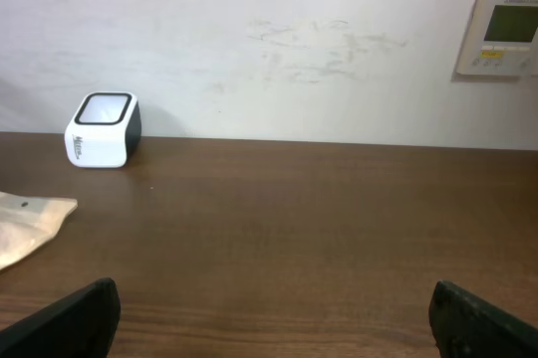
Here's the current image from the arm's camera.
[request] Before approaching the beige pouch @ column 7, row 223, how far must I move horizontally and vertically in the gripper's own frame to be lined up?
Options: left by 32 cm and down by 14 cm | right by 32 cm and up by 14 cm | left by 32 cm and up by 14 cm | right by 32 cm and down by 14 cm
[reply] left by 32 cm and down by 14 cm
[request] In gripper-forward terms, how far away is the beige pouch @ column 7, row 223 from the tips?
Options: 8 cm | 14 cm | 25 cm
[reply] 25 cm
